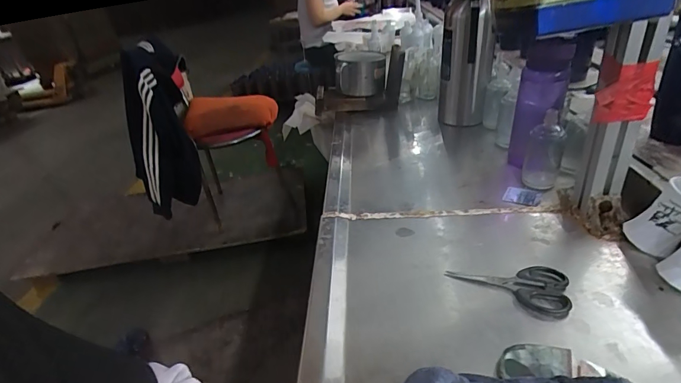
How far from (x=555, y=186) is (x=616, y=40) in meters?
0.25

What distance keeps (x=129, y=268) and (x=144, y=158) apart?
589 mm

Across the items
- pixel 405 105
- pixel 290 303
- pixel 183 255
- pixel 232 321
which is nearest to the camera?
pixel 405 105

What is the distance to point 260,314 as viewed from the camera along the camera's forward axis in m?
1.17

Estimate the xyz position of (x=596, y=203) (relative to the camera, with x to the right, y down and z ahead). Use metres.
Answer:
(0.355, 0.016, 0.538)

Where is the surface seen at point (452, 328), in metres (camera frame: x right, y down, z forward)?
(0.137, 0.168, 0.477)

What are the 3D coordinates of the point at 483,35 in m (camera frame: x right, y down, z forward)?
(0.272, -0.297, 0.740)

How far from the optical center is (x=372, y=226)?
1.945 feet

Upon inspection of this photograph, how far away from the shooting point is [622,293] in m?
0.44

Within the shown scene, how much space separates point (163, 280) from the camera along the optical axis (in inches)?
64.43

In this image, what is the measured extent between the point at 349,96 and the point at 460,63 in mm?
325

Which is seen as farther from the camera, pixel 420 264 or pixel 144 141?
pixel 144 141

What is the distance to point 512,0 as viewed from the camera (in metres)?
0.44

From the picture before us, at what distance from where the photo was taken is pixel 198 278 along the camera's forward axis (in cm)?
158.7

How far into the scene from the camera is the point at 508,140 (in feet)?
2.42

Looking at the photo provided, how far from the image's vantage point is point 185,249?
5.582 feet

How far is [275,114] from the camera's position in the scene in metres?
1.52

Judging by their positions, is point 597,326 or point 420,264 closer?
point 597,326

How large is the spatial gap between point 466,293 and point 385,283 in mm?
99

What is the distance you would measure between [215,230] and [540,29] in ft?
4.92

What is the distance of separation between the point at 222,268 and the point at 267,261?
0.651ft

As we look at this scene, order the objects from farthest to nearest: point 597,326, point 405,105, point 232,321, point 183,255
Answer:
point 183,255
point 232,321
point 405,105
point 597,326
